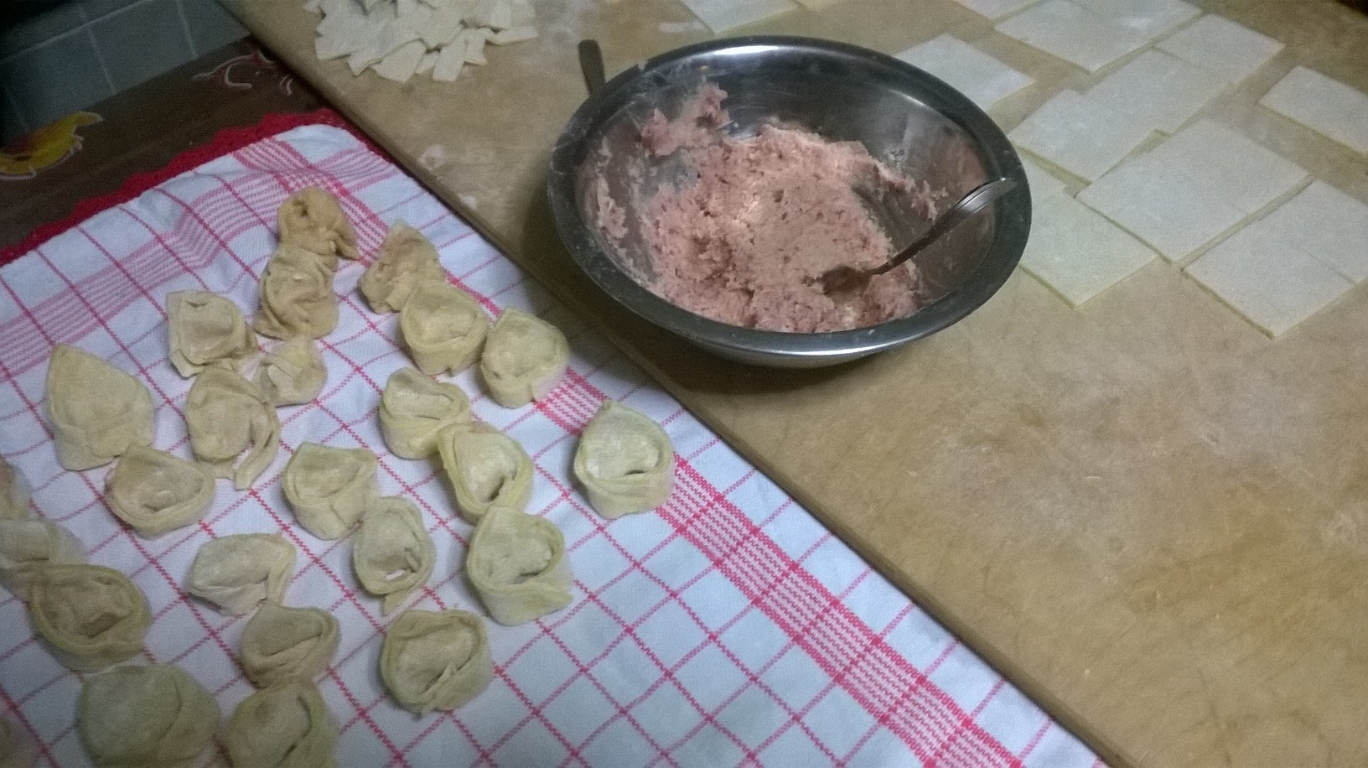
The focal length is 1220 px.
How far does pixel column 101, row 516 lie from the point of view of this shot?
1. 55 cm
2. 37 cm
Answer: 1.
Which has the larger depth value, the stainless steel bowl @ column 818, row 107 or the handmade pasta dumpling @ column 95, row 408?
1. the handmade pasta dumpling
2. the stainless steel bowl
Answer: 2.
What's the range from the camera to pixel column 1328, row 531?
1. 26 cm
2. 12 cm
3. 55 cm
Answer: 3.
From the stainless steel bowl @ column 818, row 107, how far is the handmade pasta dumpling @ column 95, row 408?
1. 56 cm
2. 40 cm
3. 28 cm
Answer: 2.
